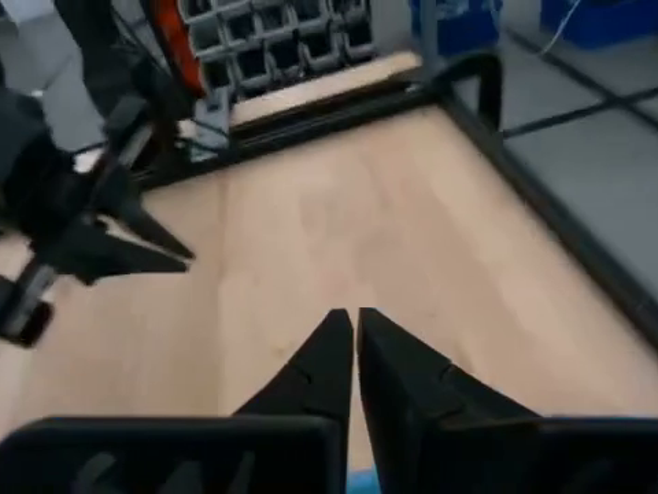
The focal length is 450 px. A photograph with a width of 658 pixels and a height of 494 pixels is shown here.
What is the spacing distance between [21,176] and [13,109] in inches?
1.51

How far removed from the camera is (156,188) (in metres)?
0.585

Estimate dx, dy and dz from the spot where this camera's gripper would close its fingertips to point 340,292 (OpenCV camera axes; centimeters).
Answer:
(0.5, 2.1, 28.0)

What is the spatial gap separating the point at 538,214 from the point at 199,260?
332mm

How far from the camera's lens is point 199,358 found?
0.369 metres

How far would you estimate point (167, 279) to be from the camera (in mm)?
449

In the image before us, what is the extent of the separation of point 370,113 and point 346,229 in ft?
0.675

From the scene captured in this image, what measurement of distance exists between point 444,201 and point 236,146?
286 mm

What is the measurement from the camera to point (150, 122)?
1.076ft

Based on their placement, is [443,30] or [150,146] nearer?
[150,146]

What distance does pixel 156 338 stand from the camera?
15.58 inches

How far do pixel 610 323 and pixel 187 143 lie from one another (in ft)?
1.679

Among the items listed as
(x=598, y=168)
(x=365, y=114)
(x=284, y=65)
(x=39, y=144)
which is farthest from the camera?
(x=284, y=65)

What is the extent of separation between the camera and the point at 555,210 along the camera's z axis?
386 millimetres

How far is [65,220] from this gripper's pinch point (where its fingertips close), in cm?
23.8

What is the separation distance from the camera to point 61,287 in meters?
0.478

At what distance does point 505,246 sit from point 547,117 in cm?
184.2

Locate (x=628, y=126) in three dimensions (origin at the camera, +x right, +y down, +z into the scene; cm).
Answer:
(117.2, -47.0, 177.8)

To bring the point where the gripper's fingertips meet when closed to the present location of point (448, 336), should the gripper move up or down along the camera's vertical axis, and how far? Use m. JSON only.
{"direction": "down", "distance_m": 0.048}

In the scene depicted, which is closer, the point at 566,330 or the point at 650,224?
the point at 566,330

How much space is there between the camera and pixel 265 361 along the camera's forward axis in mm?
354

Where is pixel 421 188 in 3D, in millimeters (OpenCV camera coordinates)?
(96, -61, 468)

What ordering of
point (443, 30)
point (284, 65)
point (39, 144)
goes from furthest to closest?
point (443, 30) → point (284, 65) → point (39, 144)

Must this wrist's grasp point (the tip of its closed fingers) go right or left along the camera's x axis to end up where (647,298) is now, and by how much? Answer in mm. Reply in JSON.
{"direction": "right", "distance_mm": 209}

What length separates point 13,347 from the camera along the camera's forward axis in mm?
425

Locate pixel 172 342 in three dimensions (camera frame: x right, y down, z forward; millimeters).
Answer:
(-141, 85, 388)

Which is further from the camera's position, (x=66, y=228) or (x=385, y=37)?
(x=385, y=37)
